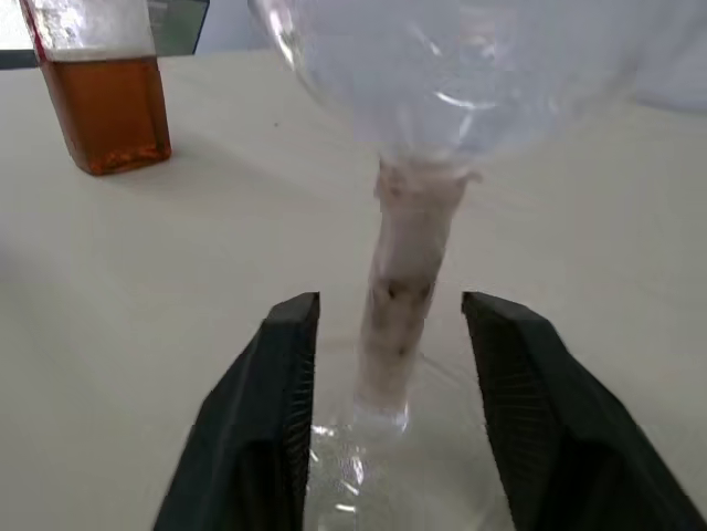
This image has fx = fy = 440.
<question>Give me the range from the camera to the point at (296, 306).
(A) 4.7 inches (B) 2.2 inches (C) 1.5 inches (D) 3.2 inches</question>
<answer>D</answer>
<question>camera distance: the stem at pixel (400, 292) less than the point at (376, 513)?
(A) Yes (B) No</question>
<answer>A</answer>
<question>I need to know: is the point at (107, 131) nearer the camera than the point at (495, 337) is?
(A) Yes (B) No</question>
<answer>B</answer>
<question>How much distance separates the camera from the point at (264, 339)?
(A) 2.9 inches (B) 5.5 inches</question>
<answer>A</answer>
<question>I need the actual distance from the point at (495, 337) to the stem at pixel (400, 292), not the on-screen one.
(A) 0.2 inches (B) 0.1 inches (C) 0.4 inches (D) 0.8 inches</question>
<answer>D</answer>
